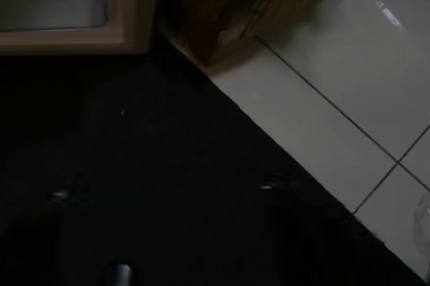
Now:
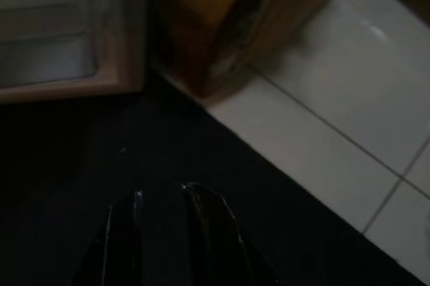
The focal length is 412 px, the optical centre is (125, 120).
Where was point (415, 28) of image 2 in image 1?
[429, 13]
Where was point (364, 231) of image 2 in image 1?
[355, 211]
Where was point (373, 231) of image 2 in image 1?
[363, 211]
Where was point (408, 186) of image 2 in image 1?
[404, 170]
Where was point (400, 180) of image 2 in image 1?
[396, 165]
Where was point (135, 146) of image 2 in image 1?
[135, 109]
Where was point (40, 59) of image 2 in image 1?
[48, 4]
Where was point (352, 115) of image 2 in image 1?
[356, 96]
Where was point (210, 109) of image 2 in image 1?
[214, 78]
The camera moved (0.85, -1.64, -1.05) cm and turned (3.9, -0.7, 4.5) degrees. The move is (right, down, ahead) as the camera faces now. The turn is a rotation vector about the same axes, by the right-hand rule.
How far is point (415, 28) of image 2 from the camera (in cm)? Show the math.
Match in image 1: (429, 13)
Lens distortion: small
Without the rotation = (429, 13) rotated by (-3.9, 0.7, -4.5) degrees = (423, 18)
Shift in y = 18 − 28 = -10 px
Pixels from centre = 18 − 120 = -102 px
Depth = (focal length × move down − pixels from centre × move ahead) / shift = (412 × (-1.64) − (-102) × (-1.05)) / (-10) = (-675.68 − 107.1) / (-10) = -782.78 / (-10) = 78.3 cm
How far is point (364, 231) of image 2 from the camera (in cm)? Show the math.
Match in image 1: (355, 211)
Lens distortion: small
Without the rotation = (355, 211) rotated by (-3.9, 0.7, -4.5) degrees = (373, 223)
Shift in x = 373 − 364 = 9 px, too small to triangulate
Depth ≈ 66.2 cm
